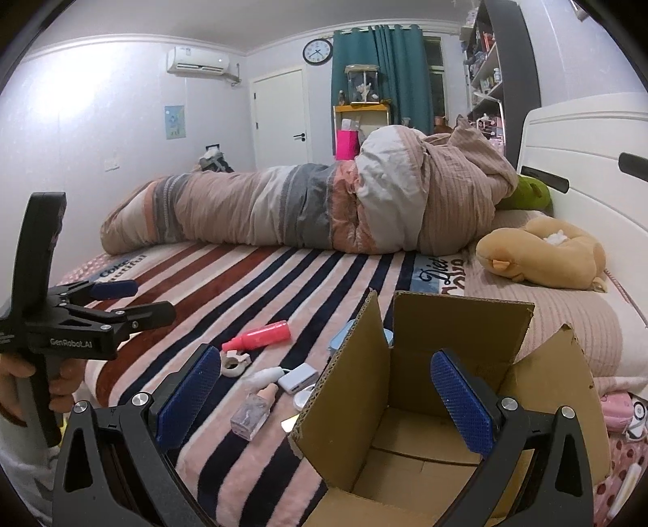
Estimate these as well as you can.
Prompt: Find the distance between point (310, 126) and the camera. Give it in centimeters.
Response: Roughly 286.2 cm from the viewpoint.

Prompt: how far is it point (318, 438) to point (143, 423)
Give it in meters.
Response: It's about 0.104 m.

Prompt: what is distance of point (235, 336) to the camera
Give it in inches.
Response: Looks like 16.6 in.

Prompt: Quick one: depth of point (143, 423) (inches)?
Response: Roughly 2.1 in.

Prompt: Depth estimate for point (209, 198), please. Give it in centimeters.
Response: I'd estimate 72.4 cm.

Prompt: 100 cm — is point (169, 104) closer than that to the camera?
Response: no

